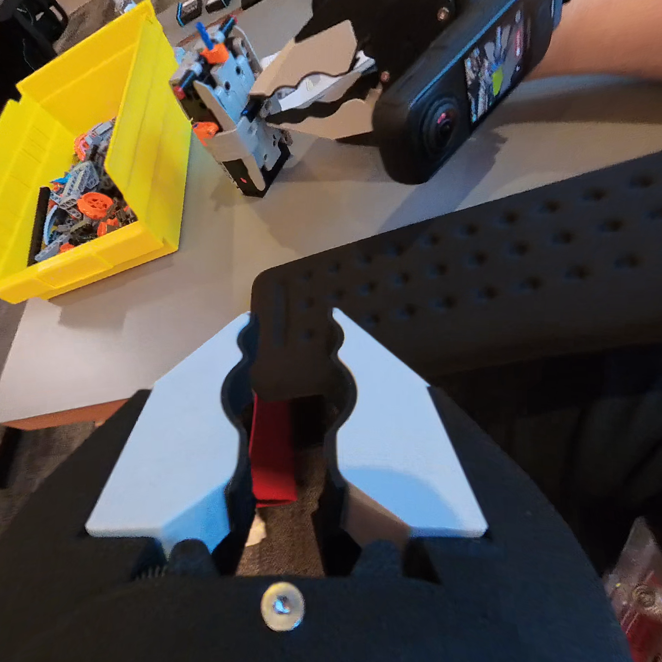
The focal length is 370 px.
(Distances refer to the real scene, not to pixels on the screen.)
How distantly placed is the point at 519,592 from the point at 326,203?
0.305 metres

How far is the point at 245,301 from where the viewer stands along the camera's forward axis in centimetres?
30.2

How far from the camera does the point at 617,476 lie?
32.2 centimetres

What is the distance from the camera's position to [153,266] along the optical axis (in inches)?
14.20

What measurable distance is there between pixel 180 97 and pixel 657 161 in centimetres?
30.1

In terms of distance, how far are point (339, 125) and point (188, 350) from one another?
0.684 ft

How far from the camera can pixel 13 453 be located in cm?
127.2

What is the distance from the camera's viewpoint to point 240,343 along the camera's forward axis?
11.2 centimetres

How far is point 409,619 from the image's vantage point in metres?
0.048

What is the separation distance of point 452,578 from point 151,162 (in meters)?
0.388

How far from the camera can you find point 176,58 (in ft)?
1.539

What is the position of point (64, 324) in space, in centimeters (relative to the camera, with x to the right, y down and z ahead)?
(-28.4, -0.7, 36.6)

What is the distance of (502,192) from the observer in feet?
0.893

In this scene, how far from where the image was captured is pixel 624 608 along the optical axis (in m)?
0.288

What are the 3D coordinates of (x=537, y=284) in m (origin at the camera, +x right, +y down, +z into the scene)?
(0.108, -0.024, 0.214)

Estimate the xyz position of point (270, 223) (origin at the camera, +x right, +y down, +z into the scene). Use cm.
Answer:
(-5.7, -9.5, 33.4)
